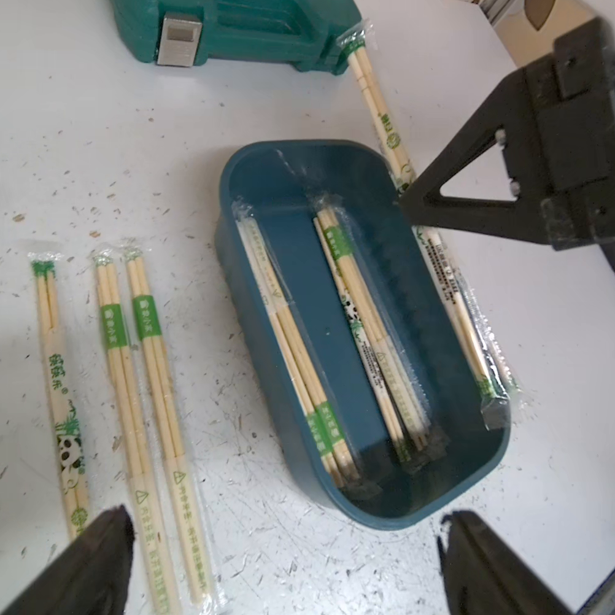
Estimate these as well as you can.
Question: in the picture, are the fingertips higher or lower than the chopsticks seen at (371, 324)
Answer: Lower

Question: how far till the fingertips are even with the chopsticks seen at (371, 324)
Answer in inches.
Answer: 9 in

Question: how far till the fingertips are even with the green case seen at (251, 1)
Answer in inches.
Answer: 16 in

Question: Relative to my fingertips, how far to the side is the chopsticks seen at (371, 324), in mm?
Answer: 66 mm to the right

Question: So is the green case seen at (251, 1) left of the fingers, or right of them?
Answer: Left

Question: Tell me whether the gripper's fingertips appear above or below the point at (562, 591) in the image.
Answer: Above

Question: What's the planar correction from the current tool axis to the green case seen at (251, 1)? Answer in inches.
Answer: 1 in to the left, 6 in up

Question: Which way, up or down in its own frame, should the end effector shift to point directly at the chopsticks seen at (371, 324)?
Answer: Down

